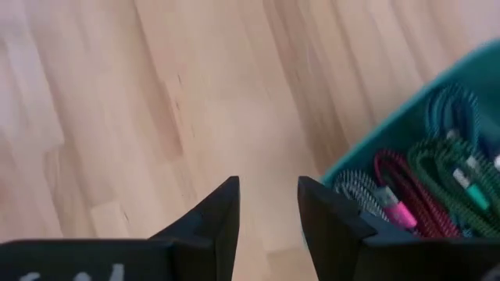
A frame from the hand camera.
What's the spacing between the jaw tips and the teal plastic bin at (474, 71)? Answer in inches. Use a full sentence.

The distance separating the teal plastic bin at (474, 71) from the fingertips is 6 in.

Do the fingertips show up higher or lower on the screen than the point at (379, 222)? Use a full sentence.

In the photo, the fingertips appear higher than the point at (379, 222).

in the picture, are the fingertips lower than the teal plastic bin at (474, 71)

Yes.

